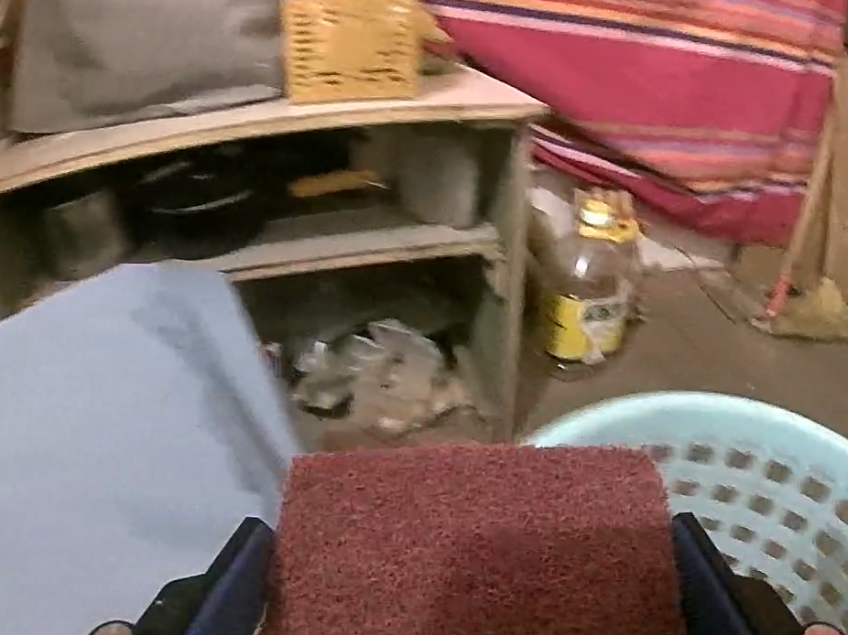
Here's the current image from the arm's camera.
Depth check: which is nearer the camera, the light blue trash basket near (798, 506) or the bottle near (590, 279)?
Answer: The light blue trash basket.
What size is the bottle near (590, 279) along its longest edge (metres)? Roughly is fine.
Answer: 0.34 m.
distance the bottle near (590, 279) and the light blue trash basket near (798, 506)
[metres] Roughly is fine.
Answer: 0.76 m.
